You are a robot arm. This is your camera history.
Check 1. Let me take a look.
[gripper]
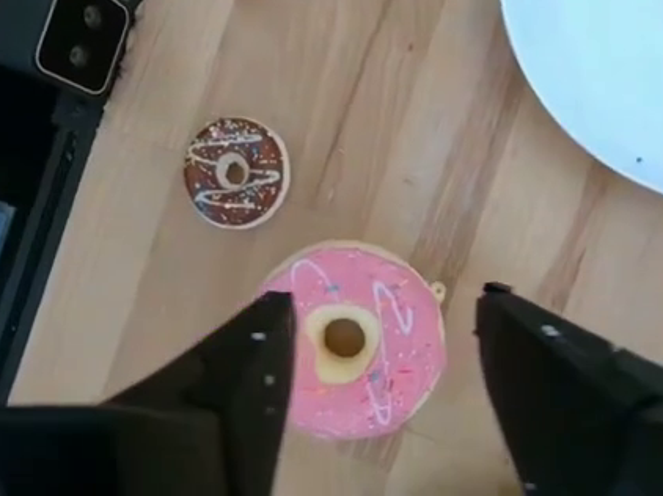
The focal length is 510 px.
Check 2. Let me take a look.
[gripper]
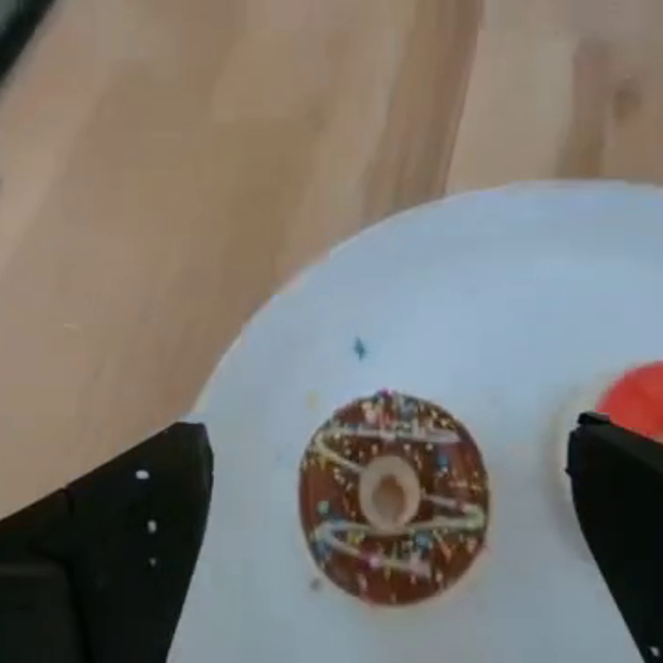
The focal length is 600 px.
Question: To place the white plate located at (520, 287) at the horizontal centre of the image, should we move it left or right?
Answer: Left.

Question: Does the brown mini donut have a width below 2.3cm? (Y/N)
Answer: N.

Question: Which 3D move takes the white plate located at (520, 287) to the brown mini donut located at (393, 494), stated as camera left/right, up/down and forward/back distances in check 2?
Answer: Left 3.4cm, then down 4.7cm, then back 1.8cm.

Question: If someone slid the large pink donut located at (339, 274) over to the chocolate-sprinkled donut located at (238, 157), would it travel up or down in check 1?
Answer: Up.

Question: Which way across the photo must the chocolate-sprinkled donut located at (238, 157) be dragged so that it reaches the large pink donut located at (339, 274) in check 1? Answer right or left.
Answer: Right.

